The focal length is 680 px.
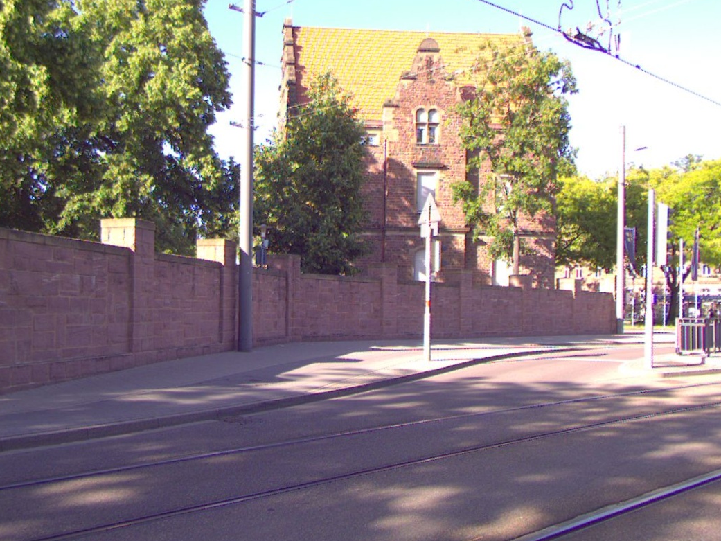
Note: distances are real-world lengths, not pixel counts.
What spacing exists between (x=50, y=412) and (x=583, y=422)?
6.73 metres

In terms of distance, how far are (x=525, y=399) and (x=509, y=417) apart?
195 centimetres

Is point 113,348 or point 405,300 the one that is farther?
point 405,300

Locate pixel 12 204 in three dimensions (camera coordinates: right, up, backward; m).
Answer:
(-18.15, 3.38, -33.49)

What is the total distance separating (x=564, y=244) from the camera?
66.2 m

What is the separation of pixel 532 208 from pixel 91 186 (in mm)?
28536

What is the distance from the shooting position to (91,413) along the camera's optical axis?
7.74m

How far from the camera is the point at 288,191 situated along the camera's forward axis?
87.7ft

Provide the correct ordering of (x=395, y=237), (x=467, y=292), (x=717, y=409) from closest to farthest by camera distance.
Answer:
1. (x=717, y=409)
2. (x=467, y=292)
3. (x=395, y=237)

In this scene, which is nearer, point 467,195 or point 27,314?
point 27,314

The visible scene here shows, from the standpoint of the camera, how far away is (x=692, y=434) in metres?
8.59

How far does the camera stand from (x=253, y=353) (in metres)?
15.1

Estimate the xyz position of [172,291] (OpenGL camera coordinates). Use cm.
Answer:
(-399, -43, -1412)

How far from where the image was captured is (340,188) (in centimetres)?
2627

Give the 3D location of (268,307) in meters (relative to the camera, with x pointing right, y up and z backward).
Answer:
(-2.72, -1.04, -19.87)

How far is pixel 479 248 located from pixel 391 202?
6.55 m

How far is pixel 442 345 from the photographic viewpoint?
68.0ft

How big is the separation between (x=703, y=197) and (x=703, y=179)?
171 centimetres

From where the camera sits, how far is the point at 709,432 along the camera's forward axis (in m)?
8.84

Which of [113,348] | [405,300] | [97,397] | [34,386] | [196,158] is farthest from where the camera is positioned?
[196,158]

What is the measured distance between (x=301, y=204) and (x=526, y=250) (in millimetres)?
19949

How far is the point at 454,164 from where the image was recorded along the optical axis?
4530 cm
